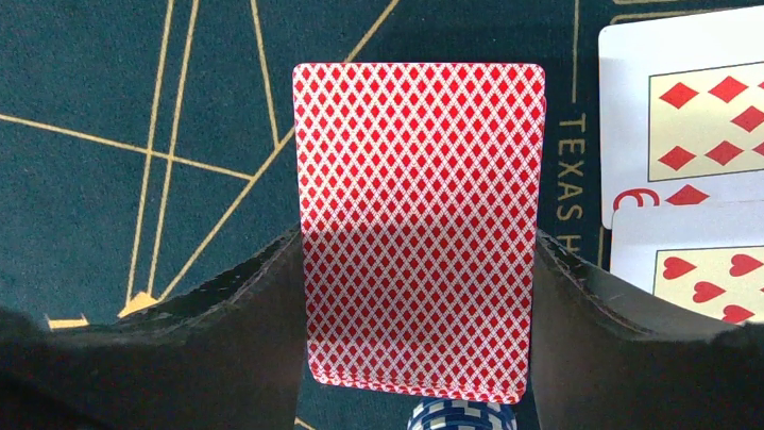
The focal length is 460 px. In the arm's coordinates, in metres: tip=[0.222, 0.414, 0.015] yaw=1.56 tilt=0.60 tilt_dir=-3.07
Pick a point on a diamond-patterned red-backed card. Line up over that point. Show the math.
Diamond-patterned red-backed card: pixel (418, 132)
Spot straight below the gripper: (414, 230)
Gap right in the picture ≈ 0.004 m
Gap up in the picture ≈ 0.037 m
Picture right, in the arm's axes = (cos(yaw), sin(yaw)) = (cos(1.56), sin(1.56)) = (0.011, 1.000)
Picture up, in the arm's axes = (-sin(yaw), cos(yaw)) = (-1.000, 0.011)
Move = gap right × picture right + gap up × picture up = 0.004 × (0.011, 1.000) + 0.037 × (-1.000, 0.011) = (-0.037, 0.004) m
Goal = tip + move = (0.222, 0.414) + (-0.037, 0.004) = (0.185, 0.418) m
Length of the move = √((-0.037)² + 0.004²) = 0.037 m
Lined up before the move (within 0.02 m)? 0.037 ≥ 0.02, so no
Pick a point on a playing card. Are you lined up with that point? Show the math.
Playing card: pixel (733, 121)
Spot straight below the gripper: (414, 230)
Gap right in the picture ≈ 0.096 m
Gap up in the picture ≈ 0.035 m
Picture right, in the arm's axes = (cos(yaw), sin(yaw)) = (cos(1.56), sin(1.56)) = (0.011, 1.000)
Picture up, in the arm's axes = (-sin(yaw), cos(yaw)) = (-1.000, 0.011)
Move = gap right × picture right + gap up × picture up = 0.096 × (0.011, 1.000) + 0.035 × (-1.000, 0.011) = (-0.034, 0.096) m
Goal = tip + move = (0.222, 0.414) + (-0.034, 0.096) = (0.188, 0.510) m
Length of the move = √((-0.034)² + 0.096²) = 0.102 m
Lined up (within 0.02 m)? 0.102 ≥ 0.02, so no
